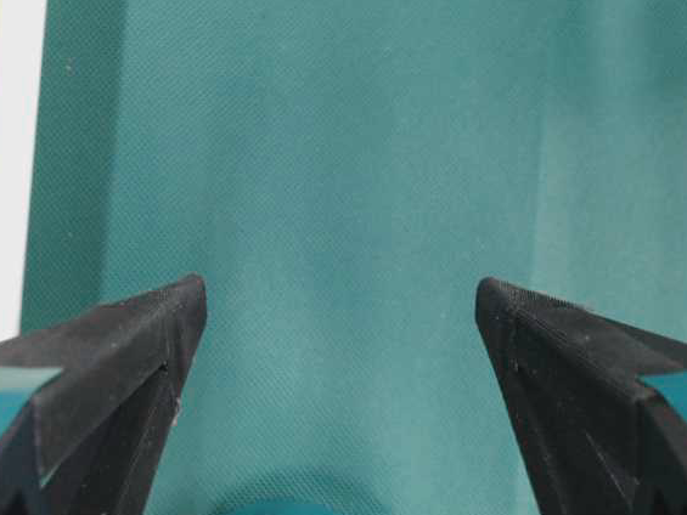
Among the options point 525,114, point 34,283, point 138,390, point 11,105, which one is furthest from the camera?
point 525,114

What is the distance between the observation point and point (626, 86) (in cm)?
24.7

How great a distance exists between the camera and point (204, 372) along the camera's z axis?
228mm

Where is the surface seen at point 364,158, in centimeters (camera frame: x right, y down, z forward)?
(0.6, -3.0, 23.6)

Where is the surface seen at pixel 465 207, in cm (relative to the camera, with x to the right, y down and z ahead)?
(3.7, -1.5, 23.9)

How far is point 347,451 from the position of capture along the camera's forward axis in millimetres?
232

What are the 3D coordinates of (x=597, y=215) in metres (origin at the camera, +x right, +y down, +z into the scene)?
(0.079, -0.013, 0.244)

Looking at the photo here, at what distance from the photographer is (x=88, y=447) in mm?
132

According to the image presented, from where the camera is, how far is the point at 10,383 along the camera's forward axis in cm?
9.9

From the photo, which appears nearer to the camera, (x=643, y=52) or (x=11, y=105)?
(x=11, y=105)

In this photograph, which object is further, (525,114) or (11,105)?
(525,114)

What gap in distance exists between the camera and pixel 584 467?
126 millimetres

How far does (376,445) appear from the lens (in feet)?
0.765

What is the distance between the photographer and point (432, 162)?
23.8 cm

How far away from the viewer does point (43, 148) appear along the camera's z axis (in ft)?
0.735

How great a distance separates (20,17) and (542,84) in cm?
15.2

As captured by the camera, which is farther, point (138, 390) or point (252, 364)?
point (252, 364)

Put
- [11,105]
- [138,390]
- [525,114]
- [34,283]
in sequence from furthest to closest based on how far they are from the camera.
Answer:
1. [525,114]
2. [34,283]
3. [11,105]
4. [138,390]

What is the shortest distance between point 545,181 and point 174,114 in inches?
4.54

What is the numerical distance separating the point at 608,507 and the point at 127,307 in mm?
87

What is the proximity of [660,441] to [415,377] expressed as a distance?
149mm

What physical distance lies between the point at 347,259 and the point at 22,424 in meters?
0.149

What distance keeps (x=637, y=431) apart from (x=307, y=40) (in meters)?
0.174
